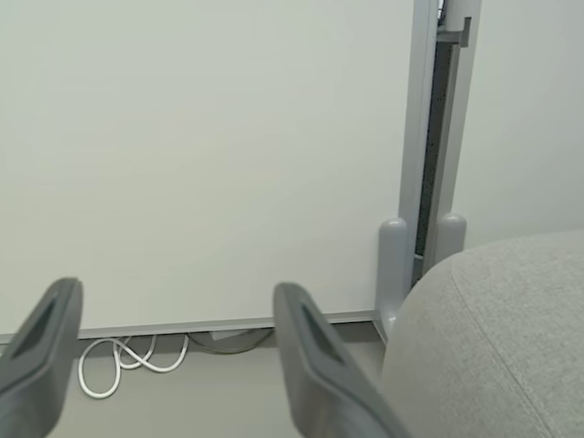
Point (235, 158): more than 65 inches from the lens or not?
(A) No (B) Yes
A
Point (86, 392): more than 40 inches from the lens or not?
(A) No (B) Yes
A
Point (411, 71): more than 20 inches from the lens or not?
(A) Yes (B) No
A
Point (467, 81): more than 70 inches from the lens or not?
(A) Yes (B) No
B
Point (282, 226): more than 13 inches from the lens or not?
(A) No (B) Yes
B
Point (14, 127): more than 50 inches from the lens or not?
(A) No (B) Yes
A
